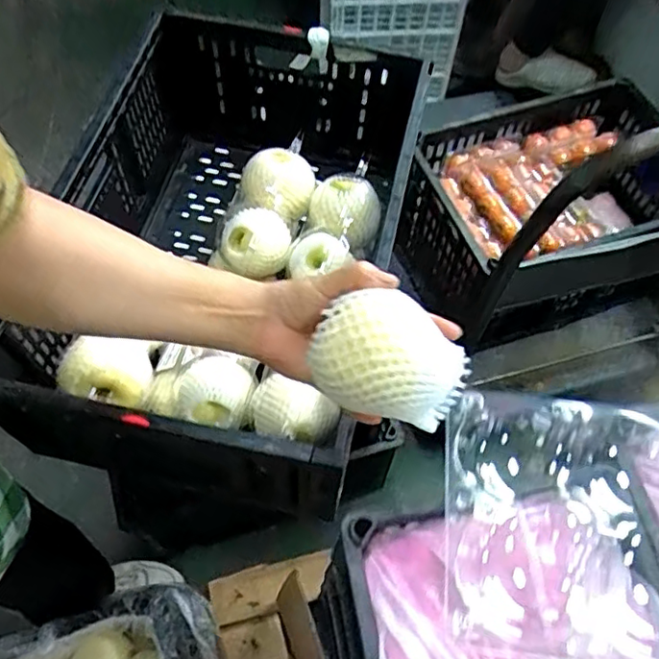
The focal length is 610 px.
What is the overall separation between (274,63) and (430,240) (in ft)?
1.53

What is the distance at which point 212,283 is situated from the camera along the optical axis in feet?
1.45

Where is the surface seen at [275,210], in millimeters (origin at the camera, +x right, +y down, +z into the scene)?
(-68, -147, 760)

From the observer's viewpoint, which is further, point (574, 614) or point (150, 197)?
point (150, 197)

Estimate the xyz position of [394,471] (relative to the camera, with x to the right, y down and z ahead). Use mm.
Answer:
(110, 242, 1031)

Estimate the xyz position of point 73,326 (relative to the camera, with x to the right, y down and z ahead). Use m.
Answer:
(-0.181, -0.002, 0.428)

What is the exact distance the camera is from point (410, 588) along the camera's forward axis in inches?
19.34

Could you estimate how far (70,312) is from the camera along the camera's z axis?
0.42m

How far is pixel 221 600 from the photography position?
1.03 metres

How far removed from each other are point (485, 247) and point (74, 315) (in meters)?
0.77

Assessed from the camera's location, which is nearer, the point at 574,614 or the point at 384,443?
the point at 574,614

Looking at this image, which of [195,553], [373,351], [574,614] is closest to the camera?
[373,351]

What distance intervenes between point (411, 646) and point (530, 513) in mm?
143

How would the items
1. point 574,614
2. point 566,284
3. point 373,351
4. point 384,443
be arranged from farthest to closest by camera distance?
point 384,443 → point 566,284 → point 574,614 → point 373,351

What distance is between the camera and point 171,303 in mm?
431

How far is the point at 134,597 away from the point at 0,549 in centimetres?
35.5

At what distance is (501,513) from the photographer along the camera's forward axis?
49.9cm

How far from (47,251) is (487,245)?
782mm

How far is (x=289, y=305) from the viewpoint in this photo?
0.44m

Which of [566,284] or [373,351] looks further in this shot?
[566,284]

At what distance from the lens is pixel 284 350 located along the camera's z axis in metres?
0.44

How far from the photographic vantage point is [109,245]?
1.394 feet

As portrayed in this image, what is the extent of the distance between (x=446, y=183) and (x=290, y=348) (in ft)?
2.55
